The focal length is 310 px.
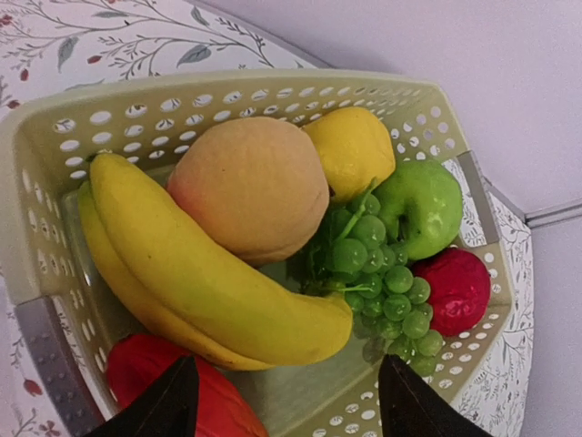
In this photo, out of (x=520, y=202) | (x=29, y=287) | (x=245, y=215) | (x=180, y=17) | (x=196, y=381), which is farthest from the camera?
(x=520, y=202)

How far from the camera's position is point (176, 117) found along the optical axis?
0.130 m

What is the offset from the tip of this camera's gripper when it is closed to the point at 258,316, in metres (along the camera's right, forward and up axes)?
(-0.012, 0.025, 0.011)

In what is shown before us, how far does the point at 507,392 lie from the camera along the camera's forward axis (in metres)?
0.341

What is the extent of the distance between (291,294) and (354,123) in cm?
10.5

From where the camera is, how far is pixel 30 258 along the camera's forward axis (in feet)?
0.233

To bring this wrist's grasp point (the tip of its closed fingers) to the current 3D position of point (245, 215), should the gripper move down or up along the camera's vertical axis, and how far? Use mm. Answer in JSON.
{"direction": "up", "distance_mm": 51}

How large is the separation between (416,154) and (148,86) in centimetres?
22.4

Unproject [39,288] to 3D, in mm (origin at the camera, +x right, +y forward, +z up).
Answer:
(-75, 71, -22)

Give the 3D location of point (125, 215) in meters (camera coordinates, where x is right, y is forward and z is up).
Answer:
(-0.062, 0.107, 0.000)

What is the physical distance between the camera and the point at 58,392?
0.064m

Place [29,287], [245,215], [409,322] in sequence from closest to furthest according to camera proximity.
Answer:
[29,287]
[245,215]
[409,322]

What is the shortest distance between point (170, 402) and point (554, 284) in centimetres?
69.8

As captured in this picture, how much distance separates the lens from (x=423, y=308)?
19.2cm

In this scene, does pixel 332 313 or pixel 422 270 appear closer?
pixel 332 313

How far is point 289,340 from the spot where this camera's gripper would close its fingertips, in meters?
0.032

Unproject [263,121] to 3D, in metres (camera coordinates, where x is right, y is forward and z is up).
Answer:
(-0.011, 0.138, 0.043)

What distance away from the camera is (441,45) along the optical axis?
0.244m

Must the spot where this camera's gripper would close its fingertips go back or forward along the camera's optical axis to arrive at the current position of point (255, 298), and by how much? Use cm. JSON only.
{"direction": "forward", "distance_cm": 2.5}

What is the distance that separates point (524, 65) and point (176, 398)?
380 mm

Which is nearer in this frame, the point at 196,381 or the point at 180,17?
the point at 196,381

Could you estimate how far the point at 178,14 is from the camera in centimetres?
21.1

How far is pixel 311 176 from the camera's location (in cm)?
13.8

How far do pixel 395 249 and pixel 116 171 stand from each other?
176 mm

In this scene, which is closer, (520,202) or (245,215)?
(245,215)

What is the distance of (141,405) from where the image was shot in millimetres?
61

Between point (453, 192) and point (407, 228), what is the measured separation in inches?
1.77
